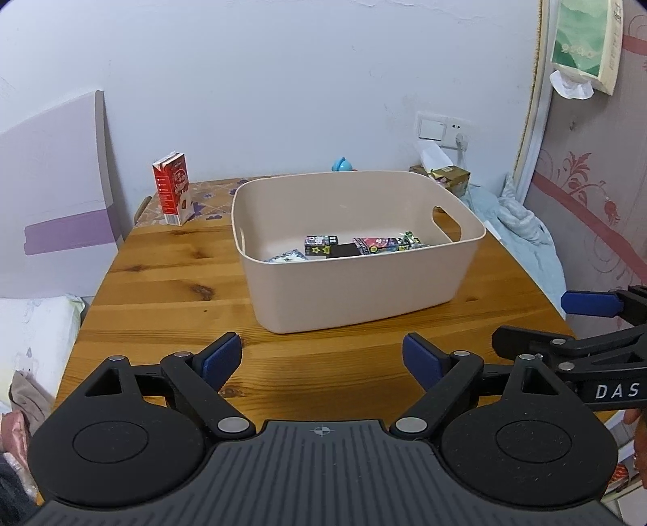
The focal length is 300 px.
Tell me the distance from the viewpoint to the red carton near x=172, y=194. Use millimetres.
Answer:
489 millimetres, roughly.
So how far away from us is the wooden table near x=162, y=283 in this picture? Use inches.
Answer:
Roughly 16 inches from the viewpoint.
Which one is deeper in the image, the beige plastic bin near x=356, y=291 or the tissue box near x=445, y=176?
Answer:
The tissue box, by depth.
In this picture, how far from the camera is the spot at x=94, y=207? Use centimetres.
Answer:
57 centimetres from the camera.
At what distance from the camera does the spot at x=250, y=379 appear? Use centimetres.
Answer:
It's roughly 30 centimetres from the lens.
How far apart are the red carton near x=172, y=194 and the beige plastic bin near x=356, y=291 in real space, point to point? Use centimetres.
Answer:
Around 39 centimetres, point to point.
